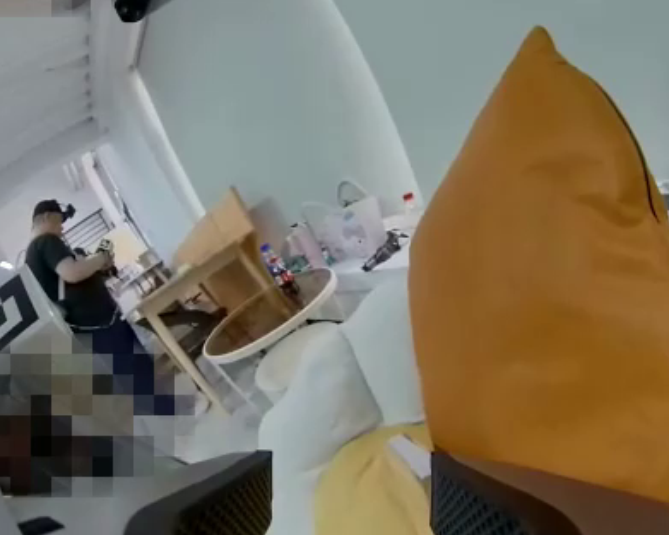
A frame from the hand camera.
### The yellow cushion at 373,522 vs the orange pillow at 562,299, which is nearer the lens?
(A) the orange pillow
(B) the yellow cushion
A

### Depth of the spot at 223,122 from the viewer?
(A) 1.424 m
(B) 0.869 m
A

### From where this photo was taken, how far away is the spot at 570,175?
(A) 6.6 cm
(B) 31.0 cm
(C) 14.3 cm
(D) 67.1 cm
C

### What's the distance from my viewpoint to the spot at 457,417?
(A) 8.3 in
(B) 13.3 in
A

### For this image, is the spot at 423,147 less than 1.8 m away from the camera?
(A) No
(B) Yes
B

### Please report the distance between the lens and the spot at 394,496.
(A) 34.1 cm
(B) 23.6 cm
A

